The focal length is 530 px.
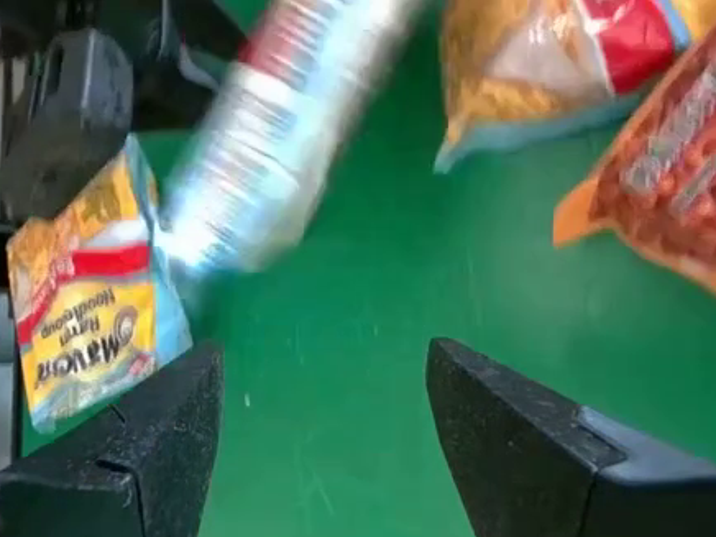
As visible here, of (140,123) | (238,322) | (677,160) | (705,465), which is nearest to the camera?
(705,465)

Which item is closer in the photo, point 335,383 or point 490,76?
point 490,76

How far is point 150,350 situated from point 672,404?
205 mm

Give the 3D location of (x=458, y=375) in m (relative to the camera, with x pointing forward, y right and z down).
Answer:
(0.095, 0.017, 0.018)

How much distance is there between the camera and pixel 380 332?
0.22 m

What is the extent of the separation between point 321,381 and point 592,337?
10.6 centimetres

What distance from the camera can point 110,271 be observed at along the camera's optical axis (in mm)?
257

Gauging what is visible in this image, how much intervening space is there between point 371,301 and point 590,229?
8.5cm

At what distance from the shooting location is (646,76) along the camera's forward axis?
161 millimetres

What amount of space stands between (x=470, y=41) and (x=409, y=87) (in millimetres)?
46

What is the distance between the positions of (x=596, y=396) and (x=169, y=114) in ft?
0.59

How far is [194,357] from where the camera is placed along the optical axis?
91 mm

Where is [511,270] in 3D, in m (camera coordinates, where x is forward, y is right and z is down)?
(0.199, 0.054, 0.001)

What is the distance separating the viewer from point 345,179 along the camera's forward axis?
0.23 metres

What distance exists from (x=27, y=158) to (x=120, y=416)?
0.388 ft

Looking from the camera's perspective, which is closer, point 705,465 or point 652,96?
point 705,465

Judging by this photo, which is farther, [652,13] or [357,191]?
[357,191]

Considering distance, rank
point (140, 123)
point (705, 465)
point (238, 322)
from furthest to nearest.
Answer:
point (238, 322), point (140, 123), point (705, 465)

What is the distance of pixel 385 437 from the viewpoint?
21.6 cm

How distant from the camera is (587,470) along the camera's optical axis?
2.57 inches

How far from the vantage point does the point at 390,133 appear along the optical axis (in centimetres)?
22.6

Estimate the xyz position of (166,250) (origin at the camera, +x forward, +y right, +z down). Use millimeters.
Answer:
(257, -95, -9)

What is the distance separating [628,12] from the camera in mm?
157
